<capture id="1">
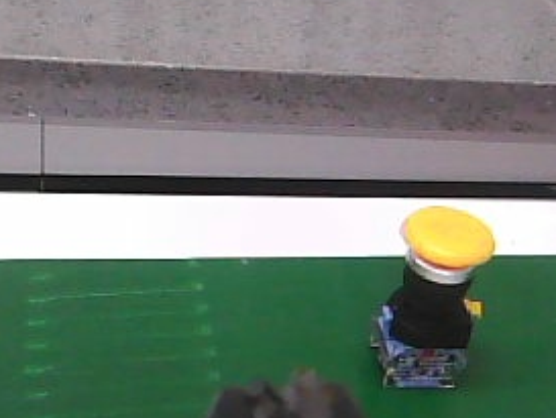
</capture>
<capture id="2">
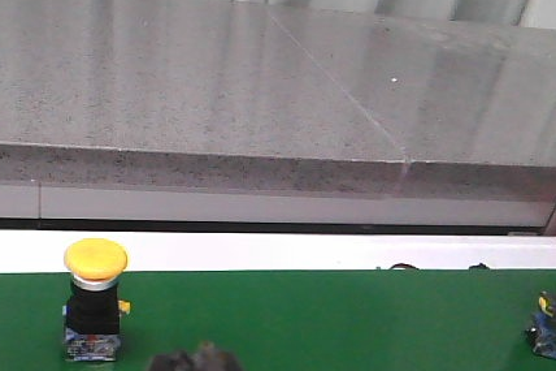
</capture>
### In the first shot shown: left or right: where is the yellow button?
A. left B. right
B

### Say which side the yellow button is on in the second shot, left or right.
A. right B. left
B

